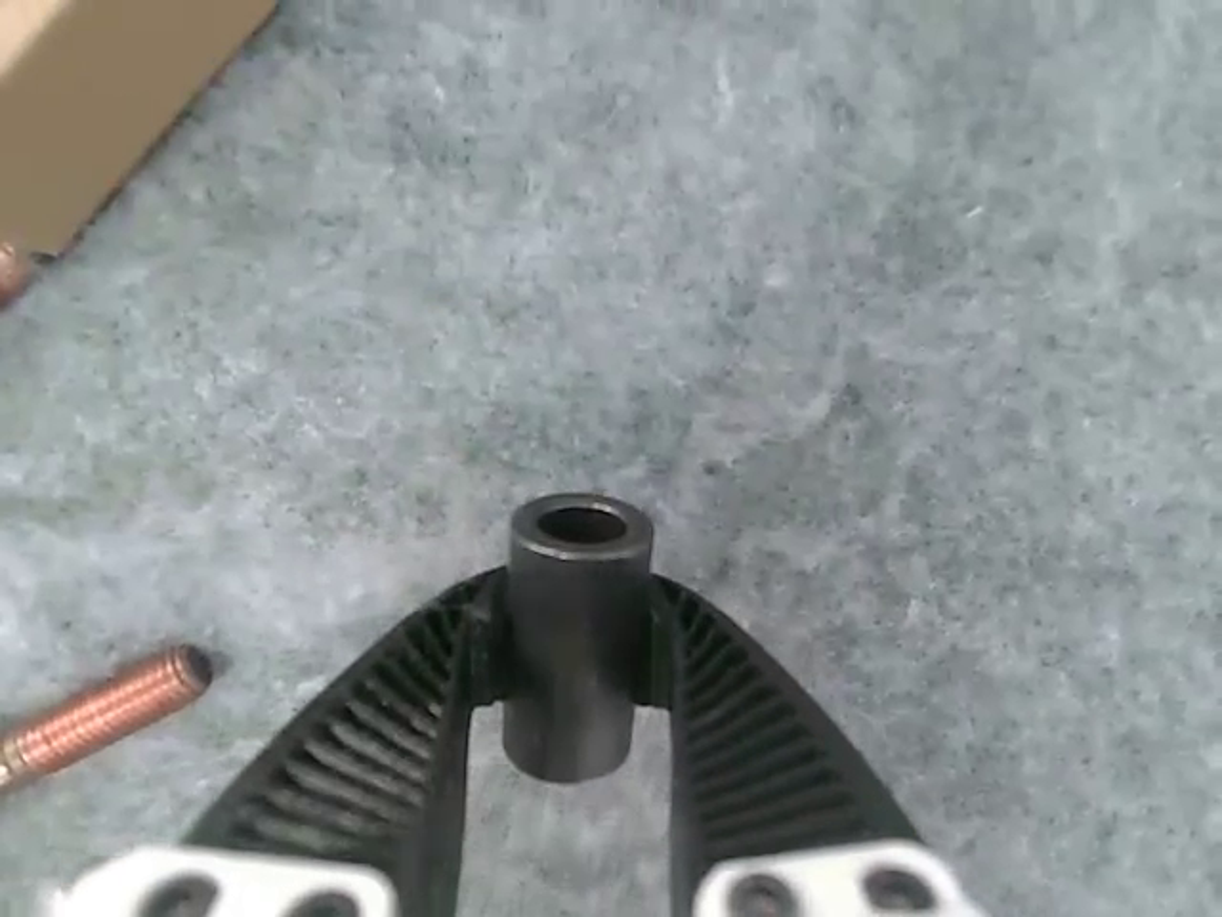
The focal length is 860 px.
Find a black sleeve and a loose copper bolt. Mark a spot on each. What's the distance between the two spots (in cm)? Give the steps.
Black sleeve: at (577, 660), depth ≈ 11.4 cm
Loose copper bolt: at (98, 709), depth ≈ 13.6 cm
Offset across the image ≈ 7.8 cm
Depth offset = 13.6 − 11.4 = 2.2 cm
Total distance = √(offset across the image² + depth offset²) = √(7.8² + 2.2²) = 8.1 cm
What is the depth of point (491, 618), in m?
0.12
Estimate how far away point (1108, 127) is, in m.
0.15
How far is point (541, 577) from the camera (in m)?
0.11
